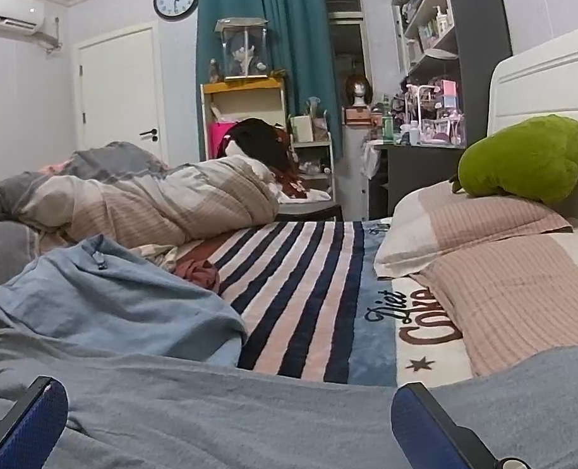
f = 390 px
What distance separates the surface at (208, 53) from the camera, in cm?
286.1cm
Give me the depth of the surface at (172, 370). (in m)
0.443m
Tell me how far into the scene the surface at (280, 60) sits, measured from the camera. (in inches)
111.3in
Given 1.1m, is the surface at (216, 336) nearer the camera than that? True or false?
true
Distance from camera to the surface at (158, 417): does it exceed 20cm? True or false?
true
